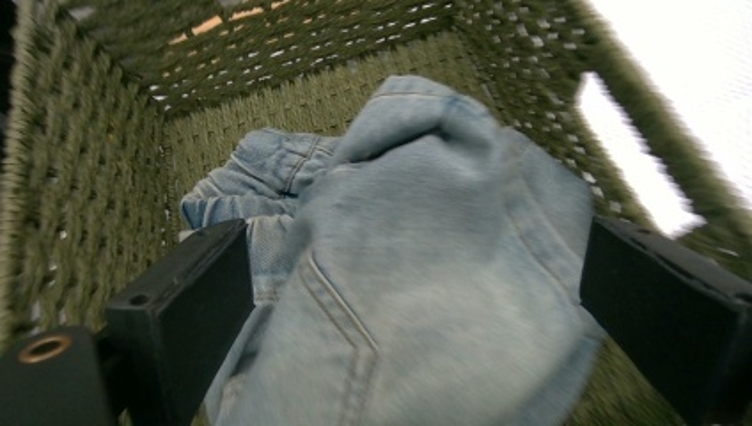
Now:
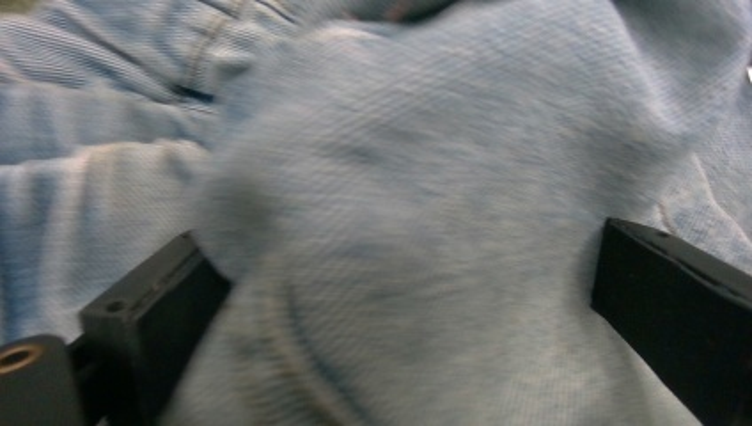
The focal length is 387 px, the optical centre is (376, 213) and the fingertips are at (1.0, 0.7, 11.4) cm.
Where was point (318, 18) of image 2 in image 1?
[336, 162]
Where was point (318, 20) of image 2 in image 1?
[335, 163]
